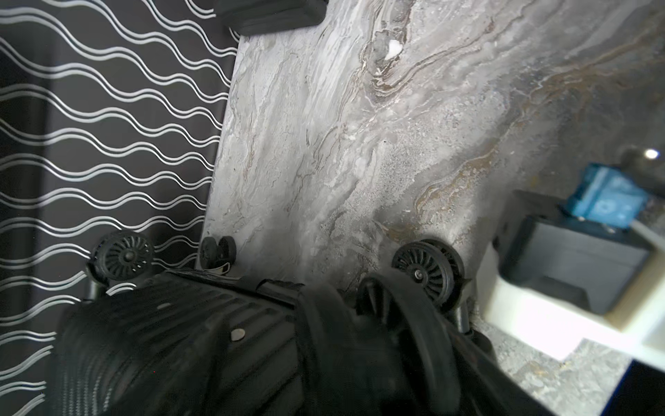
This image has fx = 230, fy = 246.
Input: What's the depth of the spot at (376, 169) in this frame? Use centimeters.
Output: 26.4 cm from the camera.
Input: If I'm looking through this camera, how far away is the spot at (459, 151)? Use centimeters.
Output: 21.9 cm from the camera.
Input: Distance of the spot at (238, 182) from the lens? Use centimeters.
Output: Maybe 40.4 cm.
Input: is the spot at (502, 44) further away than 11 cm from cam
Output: yep
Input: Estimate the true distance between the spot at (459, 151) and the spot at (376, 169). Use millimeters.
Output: The distance is about 82 mm.
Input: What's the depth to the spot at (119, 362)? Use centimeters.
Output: Depth: 15.7 cm.
